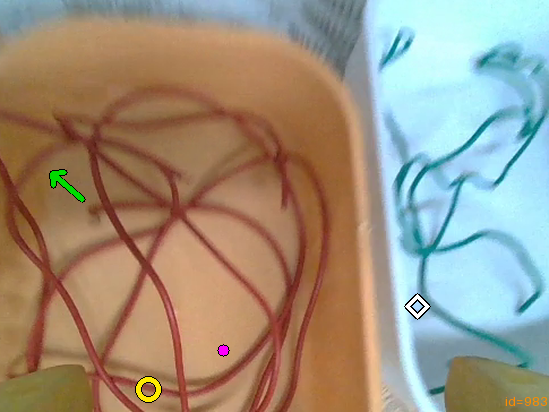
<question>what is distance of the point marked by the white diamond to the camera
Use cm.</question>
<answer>24.7 centimeters</answer>
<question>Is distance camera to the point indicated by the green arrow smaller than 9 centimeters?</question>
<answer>no</answer>
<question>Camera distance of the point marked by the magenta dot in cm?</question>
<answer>22.3 centimeters</answer>
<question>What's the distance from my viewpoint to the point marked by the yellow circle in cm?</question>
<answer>20.9 centimeters</answer>
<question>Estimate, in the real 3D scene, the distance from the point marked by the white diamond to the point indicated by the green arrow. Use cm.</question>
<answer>20.9 centimeters</answer>
